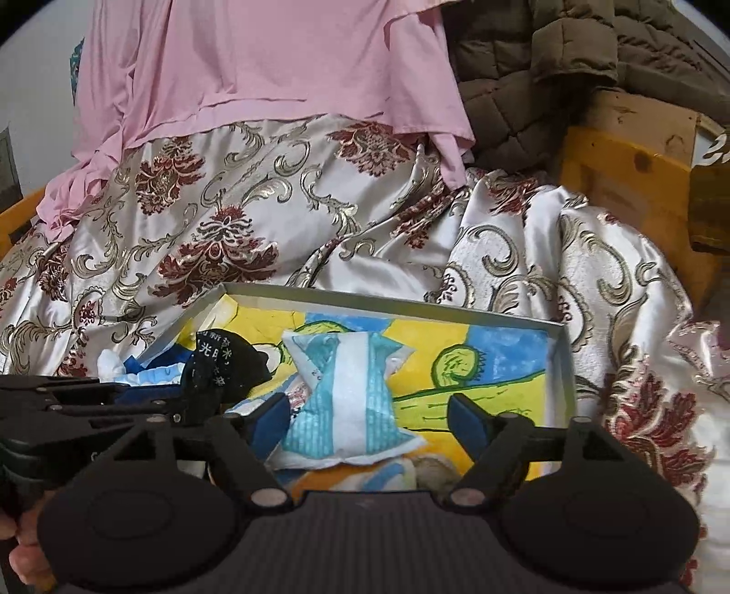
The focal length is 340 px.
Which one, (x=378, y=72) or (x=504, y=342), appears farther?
(x=378, y=72)

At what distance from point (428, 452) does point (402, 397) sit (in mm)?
76

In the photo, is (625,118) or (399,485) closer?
(399,485)

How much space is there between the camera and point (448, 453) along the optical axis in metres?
0.168

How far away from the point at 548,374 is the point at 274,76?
81.9 cm

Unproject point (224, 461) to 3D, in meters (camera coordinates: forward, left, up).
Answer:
(0.067, 0.033, -0.033)

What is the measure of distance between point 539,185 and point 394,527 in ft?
1.628

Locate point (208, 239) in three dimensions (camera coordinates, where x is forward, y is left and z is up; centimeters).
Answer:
(37.7, 20.0, 9.6)

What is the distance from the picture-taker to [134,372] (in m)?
0.249

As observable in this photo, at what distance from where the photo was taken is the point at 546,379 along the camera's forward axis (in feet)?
0.732

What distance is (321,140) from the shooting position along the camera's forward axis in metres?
0.437

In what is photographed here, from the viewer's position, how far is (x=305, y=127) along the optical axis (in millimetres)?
455

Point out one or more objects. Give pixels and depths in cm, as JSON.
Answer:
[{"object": "brown quilted jacket", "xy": [548, 69], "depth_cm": 30.4}, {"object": "shallow white tray", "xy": [388, 304], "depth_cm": 29.4}, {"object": "black printed cloth", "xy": [224, 361], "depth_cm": 21.6}, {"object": "blue-and-white tissue packet", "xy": [342, 402], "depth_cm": 14.7}]

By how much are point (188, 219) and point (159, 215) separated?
0.061 meters

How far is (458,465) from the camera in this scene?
0.523ft

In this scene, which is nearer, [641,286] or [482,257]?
[641,286]

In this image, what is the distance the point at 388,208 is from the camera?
0.434 meters

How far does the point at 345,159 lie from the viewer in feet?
1.465
